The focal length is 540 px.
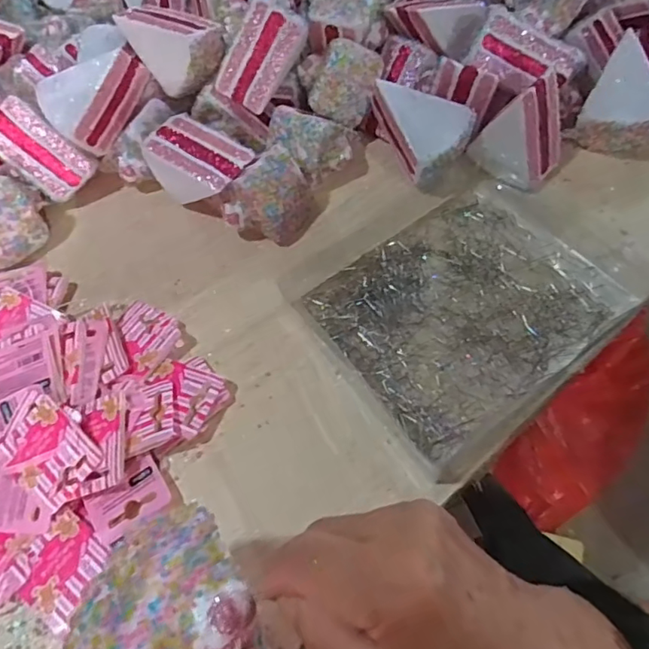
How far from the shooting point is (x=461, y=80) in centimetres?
42.7

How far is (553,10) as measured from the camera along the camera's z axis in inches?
18.73

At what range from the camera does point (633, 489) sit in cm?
125.7

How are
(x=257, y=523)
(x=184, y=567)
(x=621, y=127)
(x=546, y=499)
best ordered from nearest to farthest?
(x=184, y=567) → (x=257, y=523) → (x=621, y=127) → (x=546, y=499)

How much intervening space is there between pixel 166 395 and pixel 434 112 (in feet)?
0.979

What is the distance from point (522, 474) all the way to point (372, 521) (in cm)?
90.2

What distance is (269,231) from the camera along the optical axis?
0.442 meters

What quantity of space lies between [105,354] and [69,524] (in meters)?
0.110

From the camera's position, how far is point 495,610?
0.694 ft

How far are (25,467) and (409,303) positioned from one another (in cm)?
27.9

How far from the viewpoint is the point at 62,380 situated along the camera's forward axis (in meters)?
0.387

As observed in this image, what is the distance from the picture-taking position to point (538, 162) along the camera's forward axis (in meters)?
0.446

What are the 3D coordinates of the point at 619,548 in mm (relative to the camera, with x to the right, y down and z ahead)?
(563, 419, 1108)

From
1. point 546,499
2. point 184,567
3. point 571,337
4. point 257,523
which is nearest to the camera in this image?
point 184,567

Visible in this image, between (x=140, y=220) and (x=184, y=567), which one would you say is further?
(x=140, y=220)

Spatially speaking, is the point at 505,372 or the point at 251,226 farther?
the point at 251,226

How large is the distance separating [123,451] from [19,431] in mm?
73

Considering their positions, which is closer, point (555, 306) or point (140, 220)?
point (555, 306)

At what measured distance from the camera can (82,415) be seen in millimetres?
371

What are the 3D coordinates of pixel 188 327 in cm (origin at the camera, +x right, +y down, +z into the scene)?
(-10.5, 0.0, 42.4)

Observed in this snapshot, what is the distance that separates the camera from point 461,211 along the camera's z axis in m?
0.459

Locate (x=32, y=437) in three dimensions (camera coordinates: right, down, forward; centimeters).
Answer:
(-18.8, 7.0, 36.2)

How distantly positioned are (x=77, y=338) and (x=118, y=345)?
3.0cm
